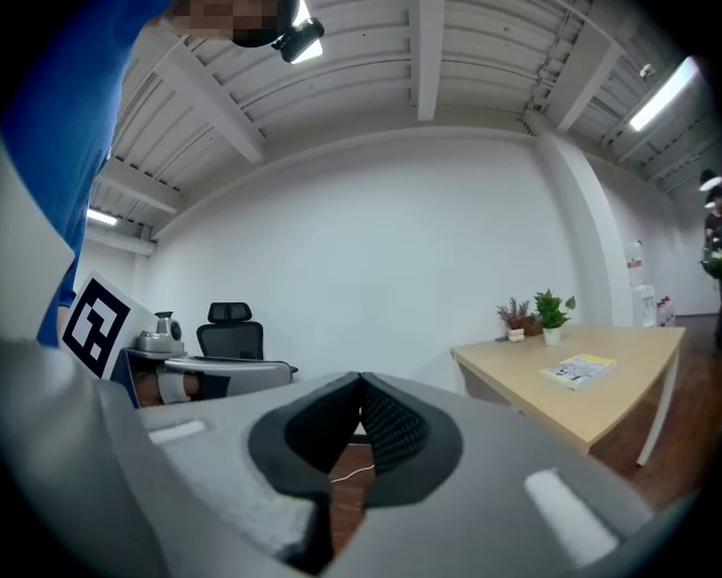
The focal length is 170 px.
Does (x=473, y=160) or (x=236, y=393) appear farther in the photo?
(x=473, y=160)

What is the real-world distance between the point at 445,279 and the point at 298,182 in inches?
61.83

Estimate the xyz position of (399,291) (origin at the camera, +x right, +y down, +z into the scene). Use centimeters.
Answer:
(26.9, 1.7, 120.6)

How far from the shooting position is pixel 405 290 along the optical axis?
119.9 cm

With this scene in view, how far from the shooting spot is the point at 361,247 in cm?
129.1

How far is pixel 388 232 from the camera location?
1260 mm

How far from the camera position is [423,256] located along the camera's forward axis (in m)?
1.195

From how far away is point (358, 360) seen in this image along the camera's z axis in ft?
3.983

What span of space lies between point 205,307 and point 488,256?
274.3cm

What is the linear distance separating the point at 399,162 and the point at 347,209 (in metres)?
0.636

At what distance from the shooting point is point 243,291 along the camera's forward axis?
1470 millimetres

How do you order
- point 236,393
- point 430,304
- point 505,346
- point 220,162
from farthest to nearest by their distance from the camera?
point 220,162 > point 430,304 > point 505,346 > point 236,393

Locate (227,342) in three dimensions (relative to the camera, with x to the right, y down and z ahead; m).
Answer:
(-1.094, 0.443, 1.205)

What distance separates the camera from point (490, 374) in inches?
22.44

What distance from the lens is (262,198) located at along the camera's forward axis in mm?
1537

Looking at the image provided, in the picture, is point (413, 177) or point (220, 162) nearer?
point (413, 177)

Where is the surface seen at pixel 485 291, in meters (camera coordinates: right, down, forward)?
(0.881, 0.020, 1.086)

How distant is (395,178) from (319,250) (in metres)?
0.876

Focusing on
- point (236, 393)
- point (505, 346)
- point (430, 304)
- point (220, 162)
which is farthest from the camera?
point (220, 162)

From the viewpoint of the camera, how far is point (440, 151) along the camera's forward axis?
48.76 inches

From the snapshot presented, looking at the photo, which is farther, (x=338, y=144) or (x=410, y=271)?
(x=338, y=144)

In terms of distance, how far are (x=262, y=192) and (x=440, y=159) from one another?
5.811ft

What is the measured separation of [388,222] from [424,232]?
0.279 metres
